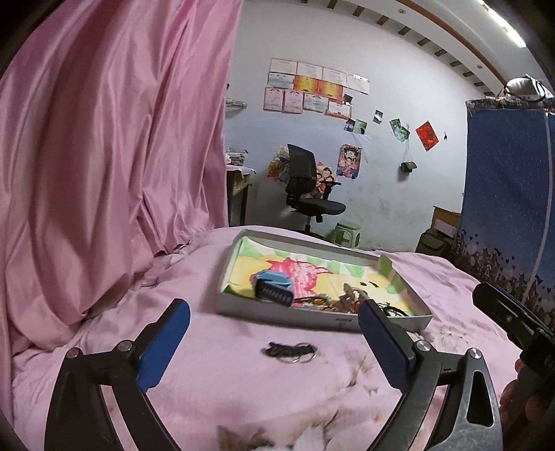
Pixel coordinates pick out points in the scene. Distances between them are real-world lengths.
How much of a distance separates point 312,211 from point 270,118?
1.092 meters

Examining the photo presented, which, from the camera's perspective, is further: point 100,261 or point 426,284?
point 426,284

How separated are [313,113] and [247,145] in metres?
0.783

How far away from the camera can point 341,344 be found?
0.229m

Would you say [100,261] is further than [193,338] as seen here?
Yes

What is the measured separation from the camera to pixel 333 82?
5.951 feet

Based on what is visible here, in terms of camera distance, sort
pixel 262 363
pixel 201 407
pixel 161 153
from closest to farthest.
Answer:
pixel 201 407, pixel 262 363, pixel 161 153

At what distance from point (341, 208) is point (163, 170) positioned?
4.972 feet

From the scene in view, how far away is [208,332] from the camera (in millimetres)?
217

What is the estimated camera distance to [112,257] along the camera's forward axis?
289 mm

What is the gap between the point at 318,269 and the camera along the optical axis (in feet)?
1.429

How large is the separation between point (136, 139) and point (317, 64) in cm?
231.3

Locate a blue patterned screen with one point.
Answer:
(510, 194)

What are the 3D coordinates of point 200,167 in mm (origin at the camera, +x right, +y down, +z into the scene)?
(-354, -356, 941)

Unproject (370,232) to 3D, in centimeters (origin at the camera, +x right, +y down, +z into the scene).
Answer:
(114.2, -10.7, 235.9)

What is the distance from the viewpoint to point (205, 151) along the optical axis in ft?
3.103

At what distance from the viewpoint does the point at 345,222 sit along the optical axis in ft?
7.279

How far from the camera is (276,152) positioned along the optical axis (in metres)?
2.069

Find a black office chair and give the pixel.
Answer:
[309,187]

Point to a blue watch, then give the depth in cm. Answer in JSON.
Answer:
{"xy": [272, 286], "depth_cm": 23.4}

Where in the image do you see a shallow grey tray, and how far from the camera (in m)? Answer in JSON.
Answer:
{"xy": [312, 317], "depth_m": 0.252}
